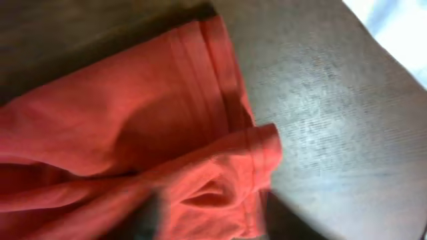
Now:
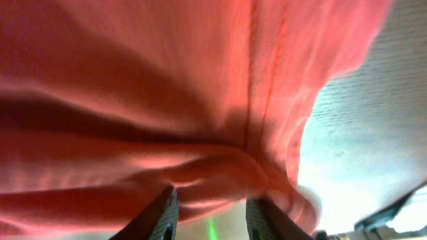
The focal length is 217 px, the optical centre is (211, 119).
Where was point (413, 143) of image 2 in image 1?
[368, 192]
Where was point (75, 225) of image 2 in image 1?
out of view
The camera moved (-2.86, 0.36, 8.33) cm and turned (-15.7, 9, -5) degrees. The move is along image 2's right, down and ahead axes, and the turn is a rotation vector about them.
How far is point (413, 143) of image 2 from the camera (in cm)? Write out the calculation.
Match in image 1: (368, 192)
Lens distortion: small
Without the rotation = (368, 192) rotated by (15.7, -9, 5) degrees = (311, 136)
Shift in x = 311 - 413 = -102 px
Pixels from centre = 311 - 211 = 100 px
Depth = (focal length * move right - pixels from centre * move ahead) / shift = (217 * (-2.86) - 100 * 8.33) / (-102) = (-620.62 - 833) / (-102) = -1453.62 / (-102) = 14.3 cm
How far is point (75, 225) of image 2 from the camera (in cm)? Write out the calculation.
Match in image 1: out of view, so can't triangulate
Depth by eye: about 11.6 cm
